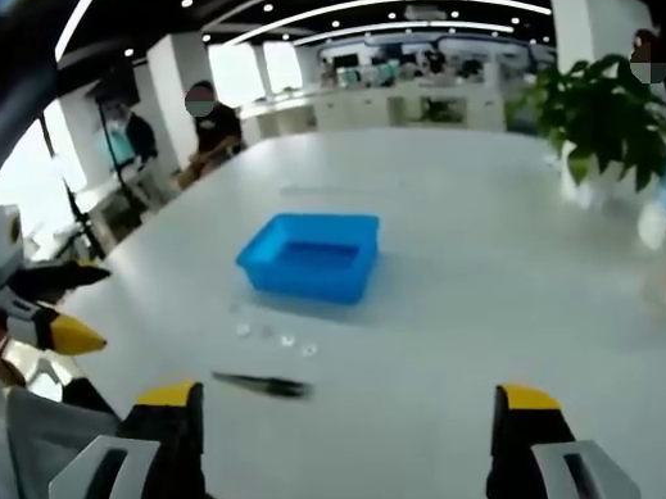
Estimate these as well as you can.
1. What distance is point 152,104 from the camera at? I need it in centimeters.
258.8 centimeters
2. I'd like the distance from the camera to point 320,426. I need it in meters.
0.209 meters
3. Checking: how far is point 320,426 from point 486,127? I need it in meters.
2.557 meters
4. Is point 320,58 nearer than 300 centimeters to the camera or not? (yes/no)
no
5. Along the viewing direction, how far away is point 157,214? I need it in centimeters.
73.2 centimeters
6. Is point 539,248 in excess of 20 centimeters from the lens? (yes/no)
yes
